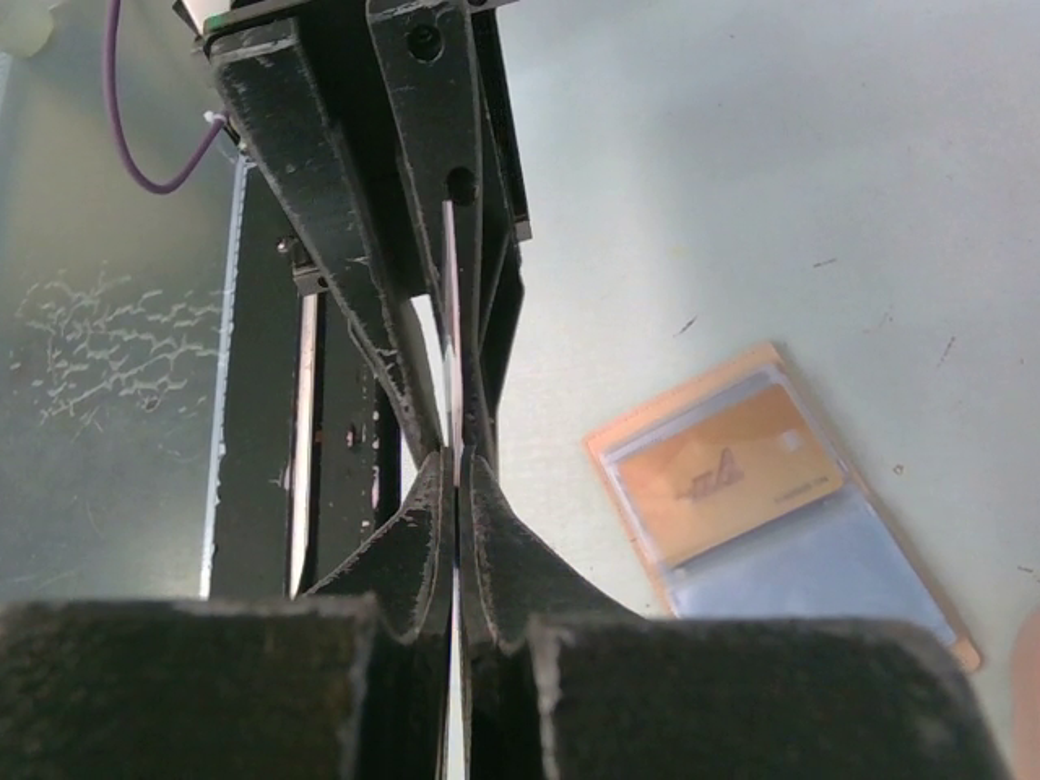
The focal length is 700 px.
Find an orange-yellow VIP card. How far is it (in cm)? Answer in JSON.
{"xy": [743, 467], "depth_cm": 32.2}
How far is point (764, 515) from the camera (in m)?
0.313
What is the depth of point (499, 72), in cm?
19.1
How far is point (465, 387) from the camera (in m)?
0.177
